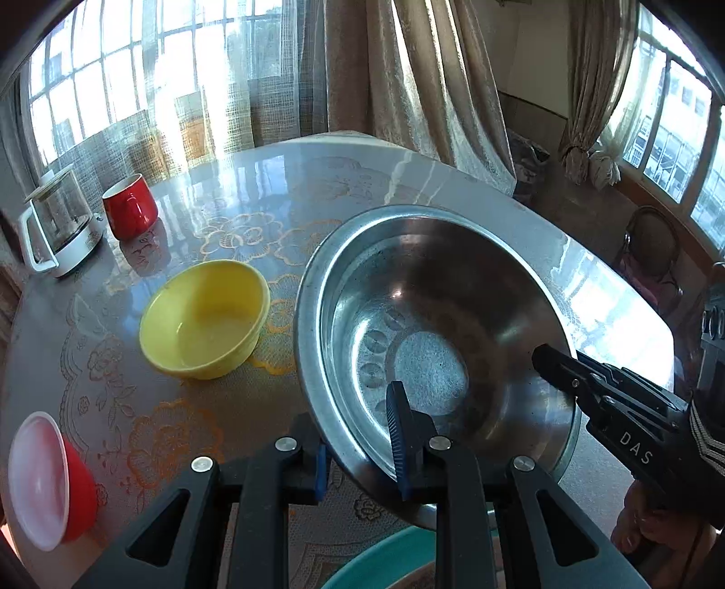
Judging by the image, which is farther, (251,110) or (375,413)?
(251,110)

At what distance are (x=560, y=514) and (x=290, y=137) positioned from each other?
1.08 meters

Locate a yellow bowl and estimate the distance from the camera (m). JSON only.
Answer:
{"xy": [203, 317], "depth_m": 0.226}

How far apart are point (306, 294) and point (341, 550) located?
154 millimetres

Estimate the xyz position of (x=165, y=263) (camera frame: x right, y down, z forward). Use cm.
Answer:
(-24.5, -6.6, 28.3)

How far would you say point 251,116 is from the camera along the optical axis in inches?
27.98

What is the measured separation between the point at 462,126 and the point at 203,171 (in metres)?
1.01

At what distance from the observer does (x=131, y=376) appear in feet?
0.61

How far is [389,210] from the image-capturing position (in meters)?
0.15

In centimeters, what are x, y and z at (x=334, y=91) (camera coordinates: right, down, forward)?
(-8.6, -73.3, 68.4)

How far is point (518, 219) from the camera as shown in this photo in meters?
0.40

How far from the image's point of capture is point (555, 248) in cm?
35.7

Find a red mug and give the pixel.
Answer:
[130, 205]

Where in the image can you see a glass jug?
[56,222]

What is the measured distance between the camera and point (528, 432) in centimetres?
13.9

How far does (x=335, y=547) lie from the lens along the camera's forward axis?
128mm

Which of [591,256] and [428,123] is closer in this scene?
[591,256]

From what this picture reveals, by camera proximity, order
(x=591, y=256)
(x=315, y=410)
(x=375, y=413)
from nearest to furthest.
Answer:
1. (x=315, y=410)
2. (x=375, y=413)
3. (x=591, y=256)

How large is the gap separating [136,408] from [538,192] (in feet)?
7.70

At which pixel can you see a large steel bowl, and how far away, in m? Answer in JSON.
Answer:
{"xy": [435, 317], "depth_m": 0.181}

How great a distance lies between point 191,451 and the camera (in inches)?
6.17

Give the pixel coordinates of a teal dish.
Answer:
(390, 562)
